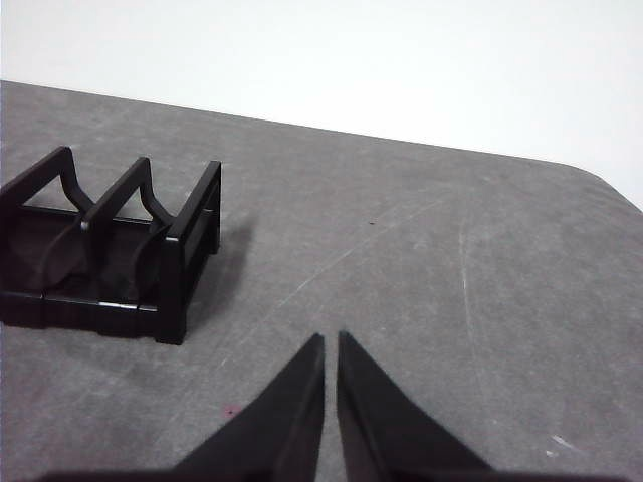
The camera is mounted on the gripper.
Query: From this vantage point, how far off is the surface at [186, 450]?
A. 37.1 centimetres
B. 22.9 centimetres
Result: B. 22.9 centimetres
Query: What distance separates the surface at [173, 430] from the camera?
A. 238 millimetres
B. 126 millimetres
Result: A. 238 millimetres
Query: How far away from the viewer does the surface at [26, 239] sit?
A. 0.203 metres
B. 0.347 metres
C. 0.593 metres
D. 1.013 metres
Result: B. 0.347 metres
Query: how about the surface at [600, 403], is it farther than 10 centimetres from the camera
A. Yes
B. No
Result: A. Yes
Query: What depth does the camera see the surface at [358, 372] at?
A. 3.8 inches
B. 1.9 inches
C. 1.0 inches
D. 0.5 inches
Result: A. 3.8 inches
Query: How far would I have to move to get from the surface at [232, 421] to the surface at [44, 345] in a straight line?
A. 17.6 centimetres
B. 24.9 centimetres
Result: B. 24.9 centimetres
